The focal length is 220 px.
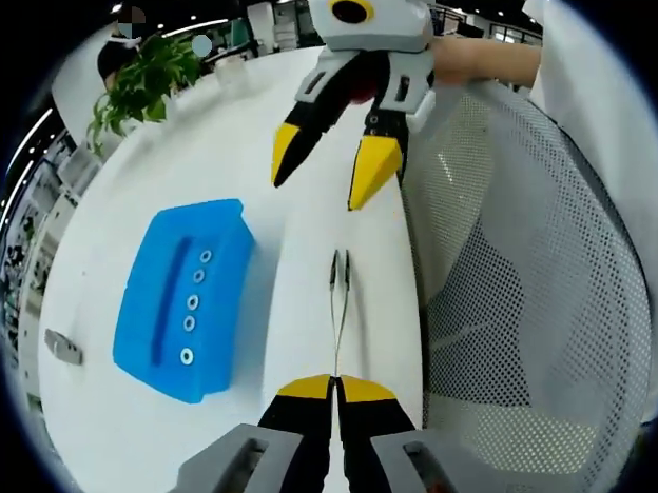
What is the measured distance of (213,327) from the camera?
0.138m

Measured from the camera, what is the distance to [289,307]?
18.2 cm

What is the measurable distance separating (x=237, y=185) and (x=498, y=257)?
12.30 inches

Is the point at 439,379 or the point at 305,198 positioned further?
the point at 305,198

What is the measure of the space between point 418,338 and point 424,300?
0.058 metres

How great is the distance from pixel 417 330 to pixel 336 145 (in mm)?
261

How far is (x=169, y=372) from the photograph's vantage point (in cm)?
14.2

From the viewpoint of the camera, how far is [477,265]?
0.181 meters

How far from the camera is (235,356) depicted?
6.37 inches

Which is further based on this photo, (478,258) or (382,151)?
(478,258)

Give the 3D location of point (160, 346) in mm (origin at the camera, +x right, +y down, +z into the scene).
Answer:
(-176, 96, 164)

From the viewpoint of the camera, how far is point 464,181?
0.209 m

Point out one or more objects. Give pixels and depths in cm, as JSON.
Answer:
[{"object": "tweezers", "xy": [333, 276], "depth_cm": 19.2}]

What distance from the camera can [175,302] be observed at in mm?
189

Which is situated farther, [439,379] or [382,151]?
[439,379]

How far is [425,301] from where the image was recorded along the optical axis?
0.205 meters

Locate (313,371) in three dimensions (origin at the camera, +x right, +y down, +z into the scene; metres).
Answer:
(-0.013, 0.096, 0.153)

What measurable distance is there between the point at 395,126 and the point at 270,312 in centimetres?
16.9
